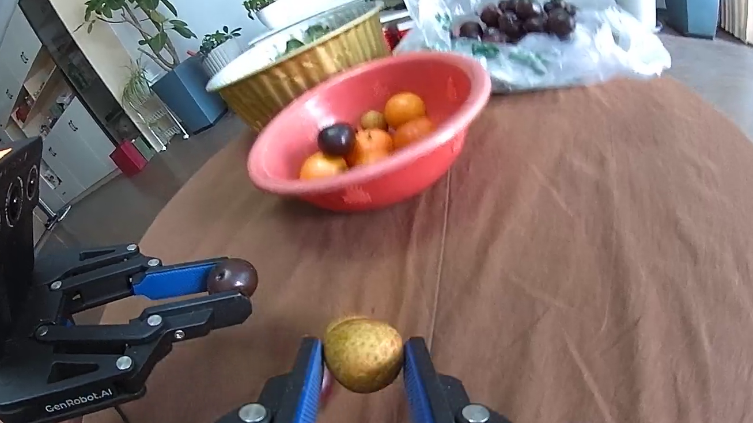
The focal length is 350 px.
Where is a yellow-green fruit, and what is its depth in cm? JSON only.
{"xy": [362, 351], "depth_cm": 11.2}
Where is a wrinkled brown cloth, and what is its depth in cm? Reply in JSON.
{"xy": [612, 265], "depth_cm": 15.6}
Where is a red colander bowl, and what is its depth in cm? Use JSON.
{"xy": [454, 86], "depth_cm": 25.9}
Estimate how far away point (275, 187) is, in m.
0.215
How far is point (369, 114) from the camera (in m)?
0.306
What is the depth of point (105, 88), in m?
2.191
